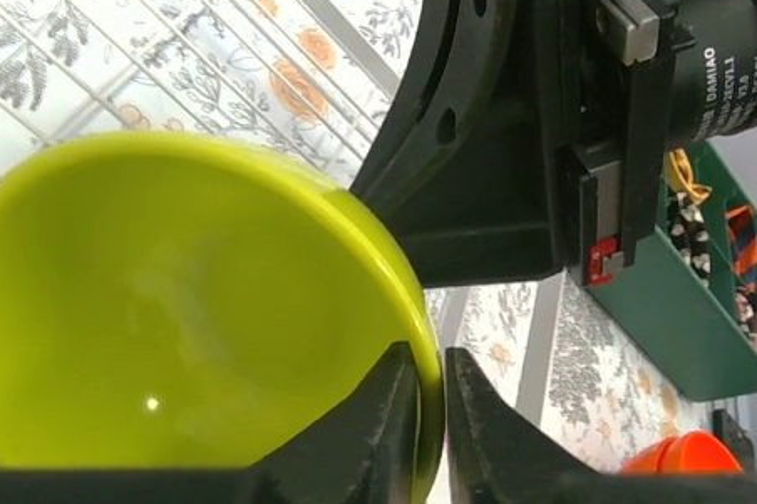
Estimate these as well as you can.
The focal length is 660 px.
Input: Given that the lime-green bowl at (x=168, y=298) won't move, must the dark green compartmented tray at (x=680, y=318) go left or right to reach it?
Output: left
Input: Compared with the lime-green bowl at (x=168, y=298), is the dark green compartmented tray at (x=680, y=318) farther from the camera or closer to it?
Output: farther
